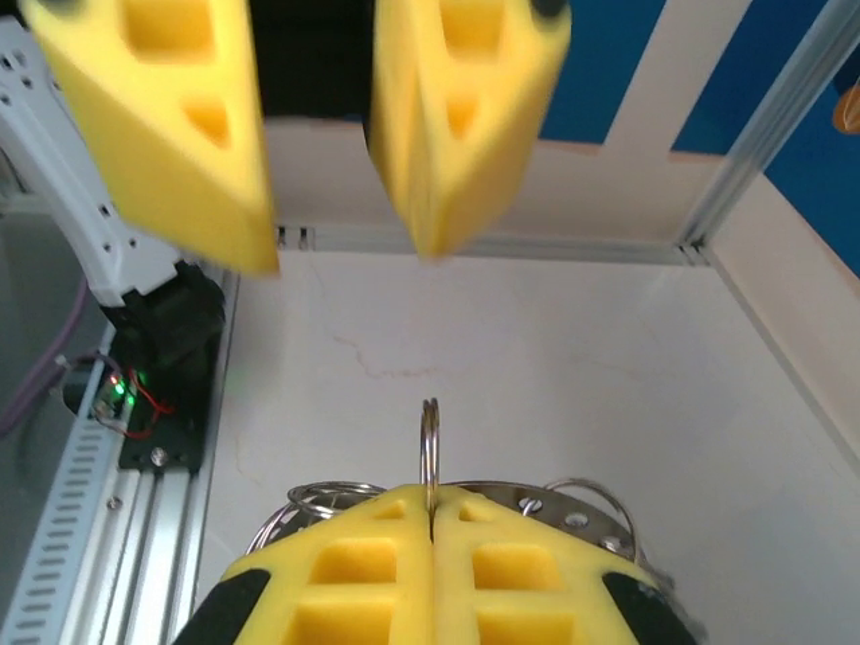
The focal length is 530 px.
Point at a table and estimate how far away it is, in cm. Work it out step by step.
Location: (539, 362)
Endpoints: (221, 414), (851, 468)
Size in the image = √((851 - 221)² + (468 - 414)²) = 632 px
Physical size ≈ 70.4 cm
Distance from the camera = focal length · physical size / size in the image = 530 · 70.4 / 632 = 59.0 cm
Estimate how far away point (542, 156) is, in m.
0.76
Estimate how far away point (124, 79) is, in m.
0.06
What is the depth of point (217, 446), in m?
0.50
